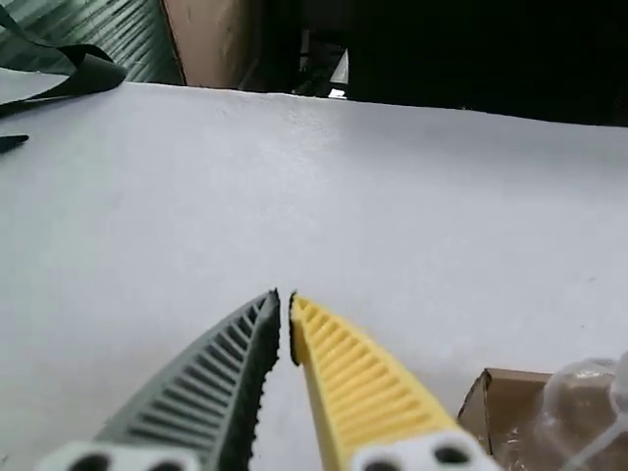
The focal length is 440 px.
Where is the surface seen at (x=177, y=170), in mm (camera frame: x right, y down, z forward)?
(-102, -48, 327)

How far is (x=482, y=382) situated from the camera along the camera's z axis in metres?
0.183

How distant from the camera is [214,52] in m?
0.845

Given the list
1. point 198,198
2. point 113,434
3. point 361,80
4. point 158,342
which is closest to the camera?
point 113,434

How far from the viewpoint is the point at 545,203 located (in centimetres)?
30.9

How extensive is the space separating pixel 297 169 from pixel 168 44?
21.21 inches

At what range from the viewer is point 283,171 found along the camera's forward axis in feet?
1.081

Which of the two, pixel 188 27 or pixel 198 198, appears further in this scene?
pixel 188 27

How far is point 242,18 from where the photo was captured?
0.959 m

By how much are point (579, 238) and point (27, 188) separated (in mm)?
373

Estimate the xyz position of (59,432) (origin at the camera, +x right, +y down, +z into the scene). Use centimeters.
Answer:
(-11.9, 9.1, 20.6)

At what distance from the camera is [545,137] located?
357mm

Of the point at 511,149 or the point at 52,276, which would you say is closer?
the point at 52,276

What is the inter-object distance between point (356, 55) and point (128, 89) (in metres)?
0.251

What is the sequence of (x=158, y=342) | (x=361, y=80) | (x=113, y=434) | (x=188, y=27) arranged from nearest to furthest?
(x=113, y=434), (x=158, y=342), (x=361, y=80), (x=188, y=27)

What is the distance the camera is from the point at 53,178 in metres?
0.318

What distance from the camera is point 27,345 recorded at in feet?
0.771

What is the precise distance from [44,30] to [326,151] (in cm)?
49.0

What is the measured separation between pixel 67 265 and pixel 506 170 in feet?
1.009

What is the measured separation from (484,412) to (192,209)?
21.5 cm

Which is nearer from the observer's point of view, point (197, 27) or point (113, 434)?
point (113, 434)

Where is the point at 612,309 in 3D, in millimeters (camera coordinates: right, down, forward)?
(169, 42, 252)

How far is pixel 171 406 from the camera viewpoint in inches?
3.38
